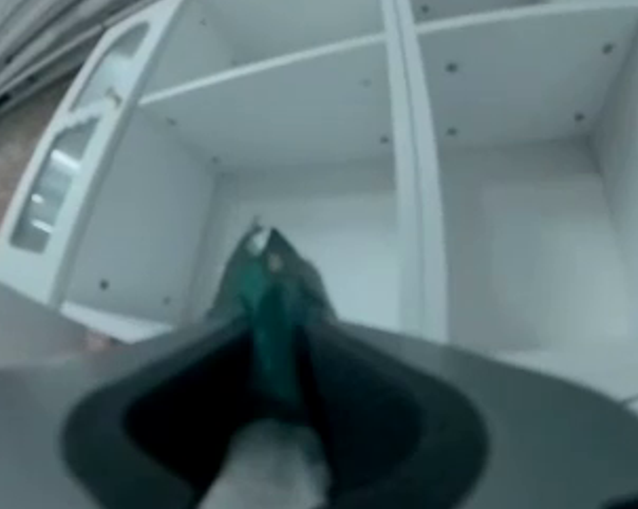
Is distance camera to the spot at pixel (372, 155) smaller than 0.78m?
Yes.
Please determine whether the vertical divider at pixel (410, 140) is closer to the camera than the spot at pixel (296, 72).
Yes.
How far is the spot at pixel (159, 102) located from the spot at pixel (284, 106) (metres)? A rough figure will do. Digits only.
0.19
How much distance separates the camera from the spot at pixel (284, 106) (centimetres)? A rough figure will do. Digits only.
39
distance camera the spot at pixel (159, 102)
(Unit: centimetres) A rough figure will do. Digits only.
39
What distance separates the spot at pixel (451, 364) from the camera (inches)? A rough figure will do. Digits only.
3
